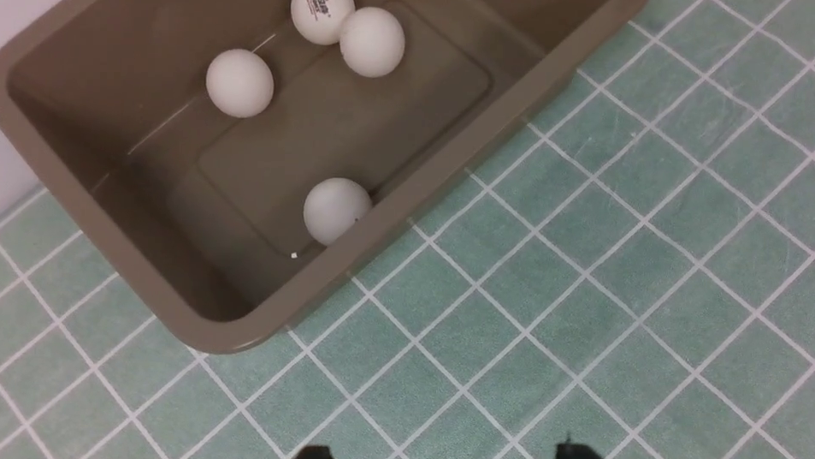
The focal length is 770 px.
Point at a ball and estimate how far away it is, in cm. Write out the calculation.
Position in the image: (237, 78)
Edges: (217, 106), (262, 60)
Size in pixels = sqrt((262 - 217)^2 + (106 - 60)^2) = 64 px
Physical size ≈ 3.9 cm
Depth = focal length * physical size / size in pixels = 770 * 3.9 / 64 = 46.9 cm
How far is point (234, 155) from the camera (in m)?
0.473
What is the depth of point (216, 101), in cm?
46.6
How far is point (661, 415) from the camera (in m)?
0.400
